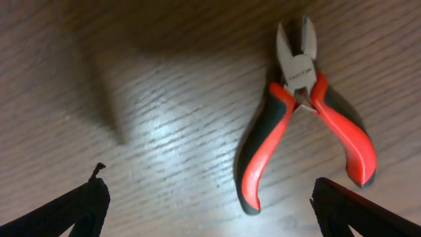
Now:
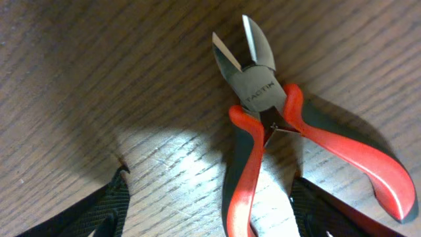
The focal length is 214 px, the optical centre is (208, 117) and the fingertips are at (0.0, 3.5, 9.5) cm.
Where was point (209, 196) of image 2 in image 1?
[229, 154]
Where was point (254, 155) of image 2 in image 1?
[282, 123]
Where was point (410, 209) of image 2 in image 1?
[369, 178]
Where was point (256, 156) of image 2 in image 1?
[282, 124]
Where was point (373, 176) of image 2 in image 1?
[357, 153]
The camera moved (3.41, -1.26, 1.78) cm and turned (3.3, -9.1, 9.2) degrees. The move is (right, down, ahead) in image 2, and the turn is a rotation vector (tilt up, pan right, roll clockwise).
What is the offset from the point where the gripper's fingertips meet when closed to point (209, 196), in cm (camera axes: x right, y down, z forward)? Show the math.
In image 1: (229, 154)
Lens distortion: small
Corrected for the turn = (229, 154) rotated by (-3.3, 9.1, -9.2) degrees = (271, 161)
Parallax in x = 271 - 209 = 62 px
Pixels from centre = 271 - 208 = 63 px
Depth = (focal length · move right - pixels from centre · move ahead) / parallax = (214 · 3.41 - 63 · 1.78) / 62 = (729.74 - 112.14) / 62 = 617.6 / 62 = 10.0 cm
Right of the camera = (x - centre x) · depth / focal length = (209 - 208) · 10.0 / 214 = 0.0 cm
Down from the camera = (y - centre y) · depth / focal length = (196 - 117) · 10.0 / 214 = 3.7 cm
From the fingertips = (right, down, depth) - fingertips = (0.0, 3.7, 10.0) - (0.0, 3.5, 9.5) = (0.0, 0.2, 0.5) cm
Would closing now pinch that exact spot? yes
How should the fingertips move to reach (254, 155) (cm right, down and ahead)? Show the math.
In image 1: (282, 123)
Lens distortion: small
Corrected for the turn = (282, 123) rotated by (-3.3, 9.1, -9.2) degrees = (324, 121)
Parallax in x = 324 - 254 = 70 px
Pixels from centre = 324 - 208 = 116 px
Depth = (focal length · move right - pixels from centre · move ahead) / parallax = (214 · 3.41 - 116 · 1.78) / 70 = (729.74 - 206.48) / 70 = 523.26 / 70 = 7.5 cm
Right of the camera = (x - centre x) · depth / focal length = (254 - 208) · 7.5 / 214 = 1.6 cm
Down from the camera = (y - centre y) · depth / focal length = (155 - 117) · 7.5 / 214 = 1.3 cm
From the fingertips = (right, down, depth) - fingertips = (1.6, 1.3, 7.5) - (0.0, 3.5, 9.5) = (1.6, -2.2, -2.0) cm
Would closing now pinch that exact spot? no
